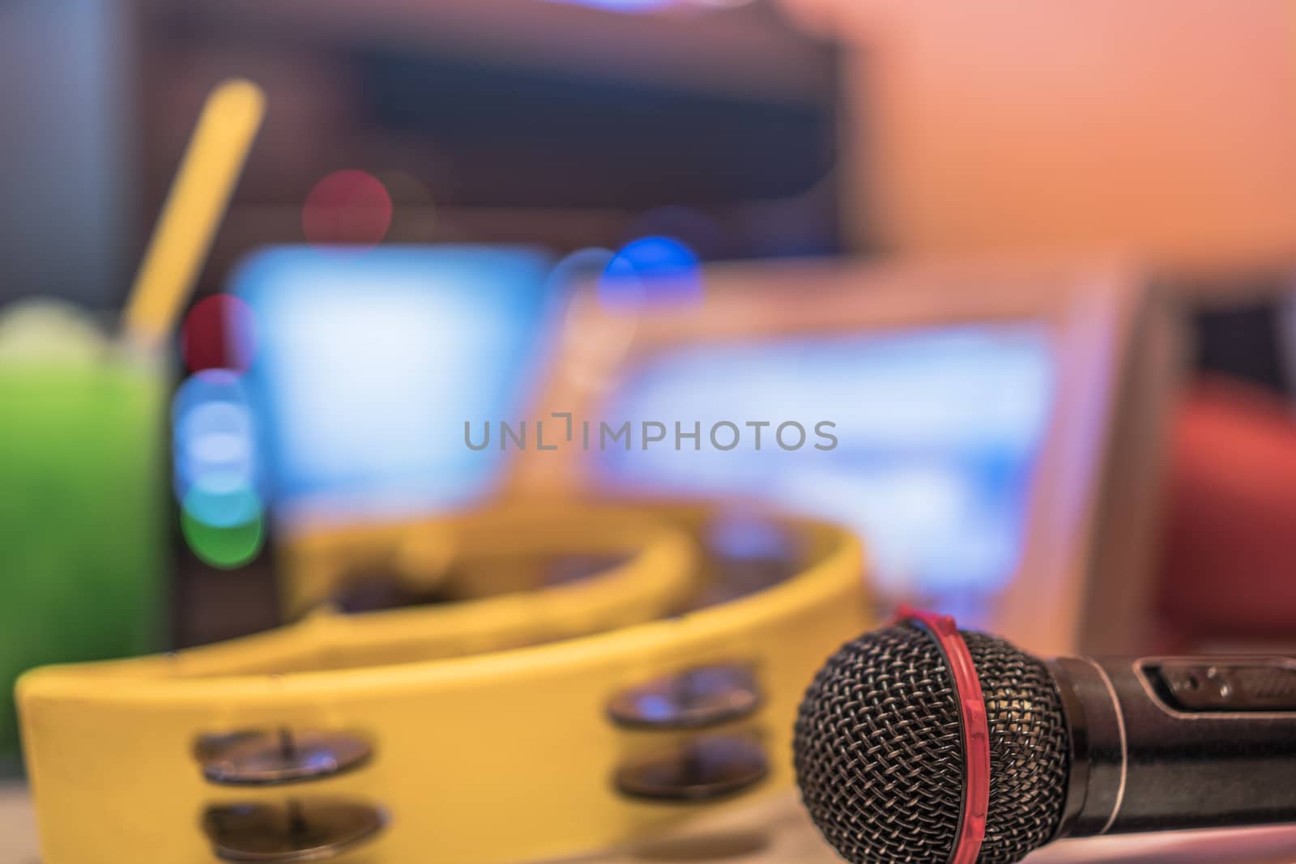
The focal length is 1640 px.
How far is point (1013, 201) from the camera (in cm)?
92.1
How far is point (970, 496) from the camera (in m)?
0.616
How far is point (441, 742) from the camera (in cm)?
46.2
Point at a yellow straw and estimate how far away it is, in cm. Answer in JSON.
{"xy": [193, 209], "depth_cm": 57.7}
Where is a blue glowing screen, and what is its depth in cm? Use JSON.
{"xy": [887, 446], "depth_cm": 64.7}
